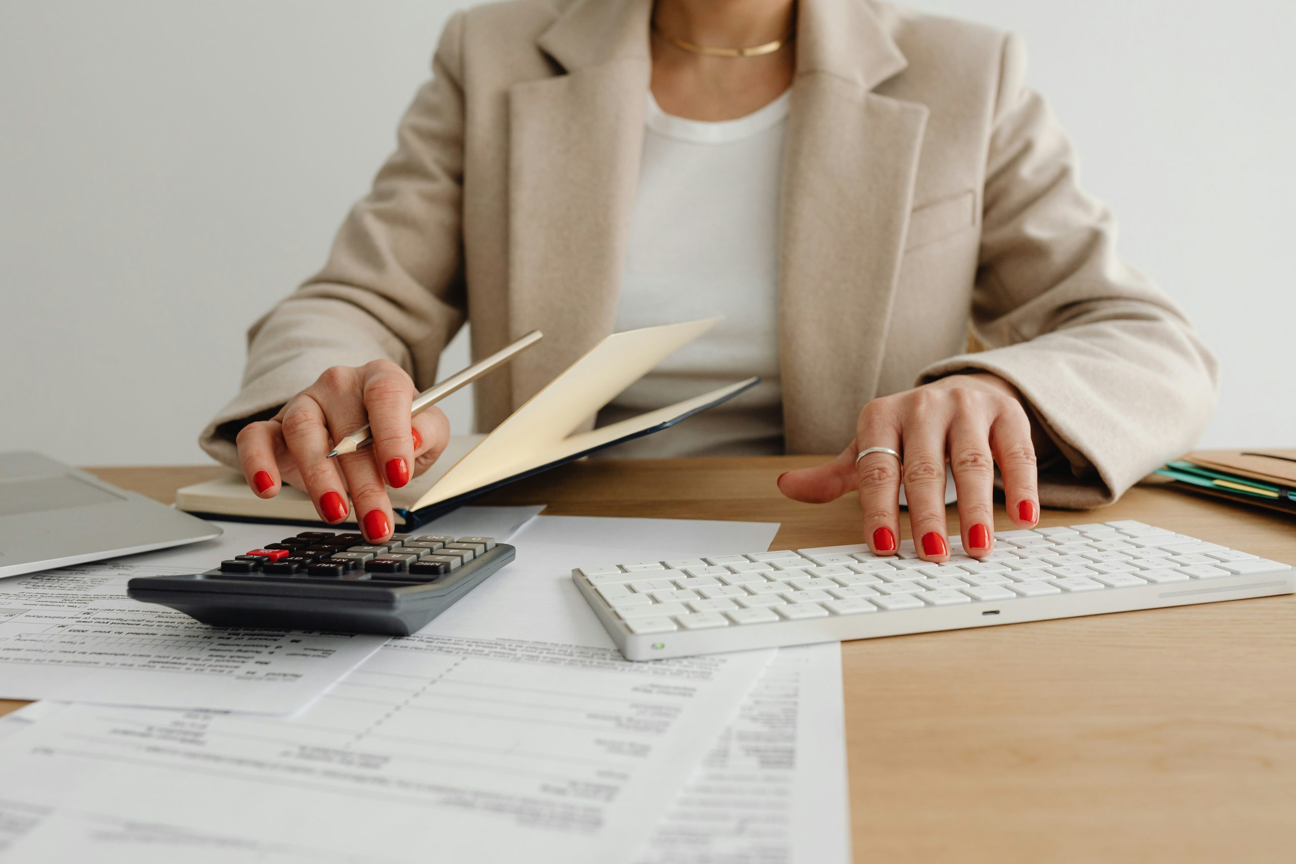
**How much distance separates the camera from the gold necklace at <725, 51>?**
0.788 metres or so.

**Quick check: how far is the white t-shirt at <708, 277> from the black calculator at <333, 582>?**
About 0.493 metres, straight-line.

